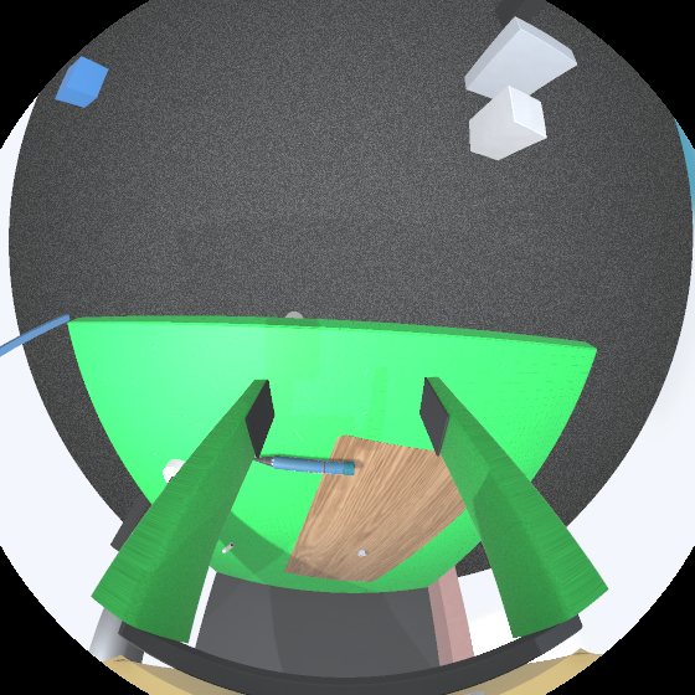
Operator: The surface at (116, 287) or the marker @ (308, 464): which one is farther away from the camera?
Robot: surface at (116, 287)
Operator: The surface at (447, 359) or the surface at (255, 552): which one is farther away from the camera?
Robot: surface at (255, 552)
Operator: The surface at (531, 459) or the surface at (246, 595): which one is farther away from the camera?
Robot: surface at (246, 595)
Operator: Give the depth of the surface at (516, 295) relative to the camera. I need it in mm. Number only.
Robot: 1073
